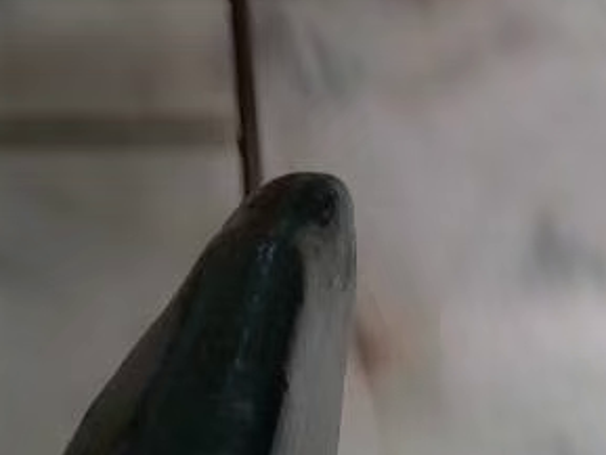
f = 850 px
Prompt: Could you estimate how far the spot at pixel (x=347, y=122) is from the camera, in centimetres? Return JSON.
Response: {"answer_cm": 103.0}

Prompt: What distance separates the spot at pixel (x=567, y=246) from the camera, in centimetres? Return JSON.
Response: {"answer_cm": 92.1}

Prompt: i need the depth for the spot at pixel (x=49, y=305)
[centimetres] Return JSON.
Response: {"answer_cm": 93.4}

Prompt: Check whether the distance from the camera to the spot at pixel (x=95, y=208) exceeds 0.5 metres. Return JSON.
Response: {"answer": true}

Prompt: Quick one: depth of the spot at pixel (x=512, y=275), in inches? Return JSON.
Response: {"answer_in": 35.8}

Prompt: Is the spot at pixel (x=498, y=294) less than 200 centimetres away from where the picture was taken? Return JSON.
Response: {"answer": true}

